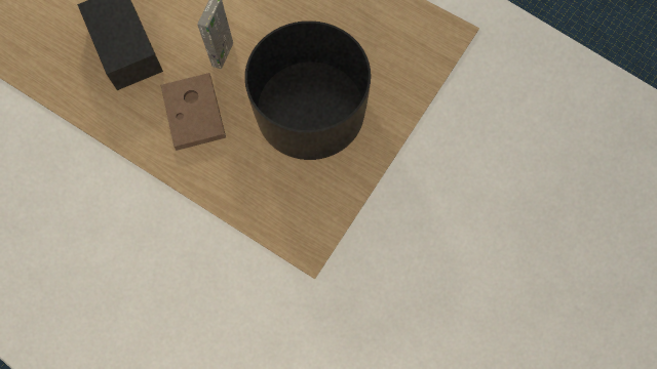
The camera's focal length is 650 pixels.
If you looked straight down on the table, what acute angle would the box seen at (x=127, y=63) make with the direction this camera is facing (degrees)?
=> 25
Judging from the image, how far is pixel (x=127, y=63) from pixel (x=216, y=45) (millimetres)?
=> 108
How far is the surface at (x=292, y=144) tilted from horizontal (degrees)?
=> 88
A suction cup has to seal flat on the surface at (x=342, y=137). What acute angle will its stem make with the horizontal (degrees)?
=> 2
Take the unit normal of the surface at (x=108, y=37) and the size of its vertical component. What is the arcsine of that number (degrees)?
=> 90
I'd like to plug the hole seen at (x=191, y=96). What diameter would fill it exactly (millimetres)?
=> 18
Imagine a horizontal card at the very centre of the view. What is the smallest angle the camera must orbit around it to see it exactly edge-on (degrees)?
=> 70
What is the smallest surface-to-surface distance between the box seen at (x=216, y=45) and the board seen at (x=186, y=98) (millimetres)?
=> 14
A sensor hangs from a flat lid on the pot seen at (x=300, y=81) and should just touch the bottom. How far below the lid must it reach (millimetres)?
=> 83
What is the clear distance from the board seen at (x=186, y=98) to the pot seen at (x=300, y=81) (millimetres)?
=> 41
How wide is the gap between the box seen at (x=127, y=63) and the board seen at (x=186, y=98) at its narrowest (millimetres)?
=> 23
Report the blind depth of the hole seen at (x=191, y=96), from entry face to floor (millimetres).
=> 6
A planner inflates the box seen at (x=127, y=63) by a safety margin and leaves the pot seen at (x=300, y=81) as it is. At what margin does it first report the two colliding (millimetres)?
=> 125
